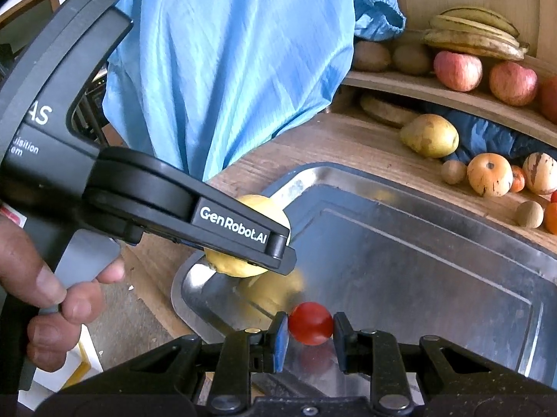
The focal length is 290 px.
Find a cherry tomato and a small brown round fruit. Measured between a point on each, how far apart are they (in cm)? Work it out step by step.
Cherry tomato: at (310, 321), depth ~ 13.4 cm
Small brown round fruit: at (530, 213), depth ~ 20.3 cm
Offset across the image ~ 21.0 cm
Depth offset = 20.3 - 13.4 = 6.9 cm
Distance = sqrt(offset across the image**2 + depth offset**2) = sqrt(21.0**2 + 6.9**2) = 22.1 cm
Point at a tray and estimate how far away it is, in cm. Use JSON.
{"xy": [410, 265], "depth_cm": 20.8}
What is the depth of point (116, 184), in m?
0.070
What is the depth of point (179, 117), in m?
0.318
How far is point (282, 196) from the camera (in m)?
0.265
